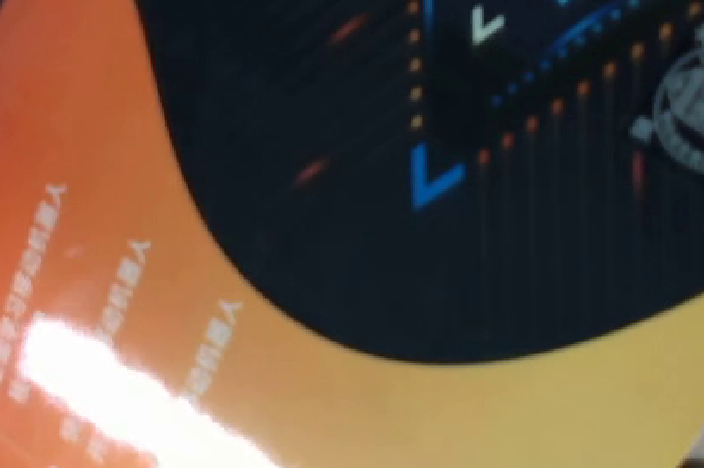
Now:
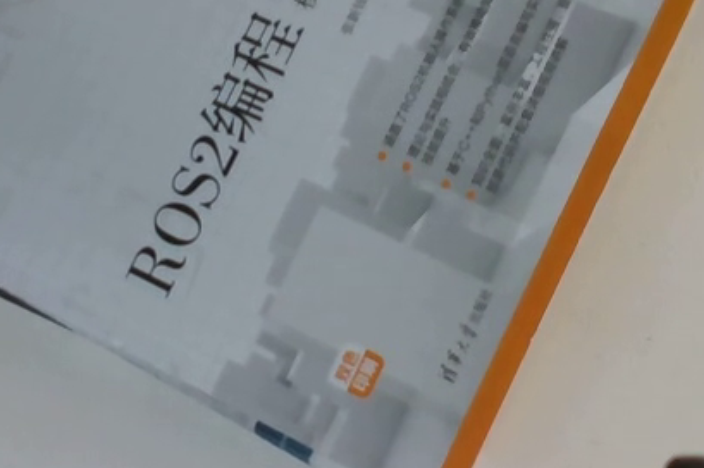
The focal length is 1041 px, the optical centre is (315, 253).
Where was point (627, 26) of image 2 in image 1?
out of view
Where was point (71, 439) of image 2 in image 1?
out of view
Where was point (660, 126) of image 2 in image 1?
out of view
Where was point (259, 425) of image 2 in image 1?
out of view
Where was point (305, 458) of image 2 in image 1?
out of view
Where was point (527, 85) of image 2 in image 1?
out of view
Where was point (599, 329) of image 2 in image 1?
out of view
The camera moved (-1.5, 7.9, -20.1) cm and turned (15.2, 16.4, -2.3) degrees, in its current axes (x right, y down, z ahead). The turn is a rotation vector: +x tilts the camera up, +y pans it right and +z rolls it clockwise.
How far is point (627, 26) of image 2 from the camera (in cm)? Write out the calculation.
Same point in image 1: out of view, so can't triangulate
Estimated depth ≈ 33.3 cm
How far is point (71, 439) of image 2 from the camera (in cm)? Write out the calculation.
Same point in image 1: out of view, so can't triangulate
Estimated depth ≈ 38.7 cm
